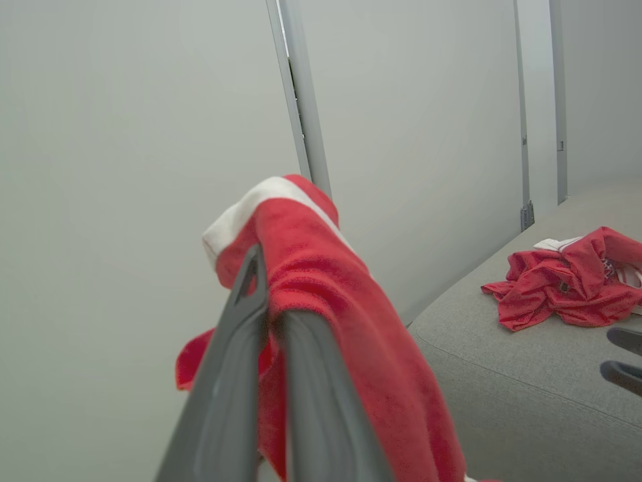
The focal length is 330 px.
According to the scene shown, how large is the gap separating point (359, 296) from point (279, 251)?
0.024 metres

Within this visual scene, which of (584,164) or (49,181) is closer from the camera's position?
(49,181)

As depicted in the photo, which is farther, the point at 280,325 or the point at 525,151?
the point at 525,151

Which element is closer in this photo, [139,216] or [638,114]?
[139,216]

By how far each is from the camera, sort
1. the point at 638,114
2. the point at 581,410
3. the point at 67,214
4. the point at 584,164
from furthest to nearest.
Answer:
the point at 584,164 → the point at 638,114 → the point at 67,214 → the point at 581,410

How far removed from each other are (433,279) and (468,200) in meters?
0.322

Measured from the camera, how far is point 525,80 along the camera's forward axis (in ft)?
4.583

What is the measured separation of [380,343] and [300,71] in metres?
0.700

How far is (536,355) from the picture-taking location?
0.445 meters

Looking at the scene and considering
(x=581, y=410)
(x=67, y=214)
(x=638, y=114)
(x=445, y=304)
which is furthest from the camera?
(x=638, y=114)

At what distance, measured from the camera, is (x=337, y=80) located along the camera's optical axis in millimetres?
743

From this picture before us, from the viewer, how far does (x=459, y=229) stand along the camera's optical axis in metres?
1.192

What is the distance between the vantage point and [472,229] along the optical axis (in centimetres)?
125.9

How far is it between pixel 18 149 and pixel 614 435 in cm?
77.5

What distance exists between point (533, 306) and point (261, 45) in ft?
2.072

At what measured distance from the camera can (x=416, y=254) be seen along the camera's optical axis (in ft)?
3.409

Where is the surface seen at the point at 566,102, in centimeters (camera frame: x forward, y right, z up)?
(134.4, 95.3, 54.0)

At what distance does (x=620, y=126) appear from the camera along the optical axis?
4.084 feet

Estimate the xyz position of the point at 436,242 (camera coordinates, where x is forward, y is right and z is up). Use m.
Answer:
(1.103, 0.368, -0.003)

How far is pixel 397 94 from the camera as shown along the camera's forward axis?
2.910ft

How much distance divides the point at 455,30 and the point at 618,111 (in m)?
0.692

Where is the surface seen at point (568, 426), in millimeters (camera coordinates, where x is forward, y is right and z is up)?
(385, 271, -204)

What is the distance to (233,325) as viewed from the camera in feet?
0.226
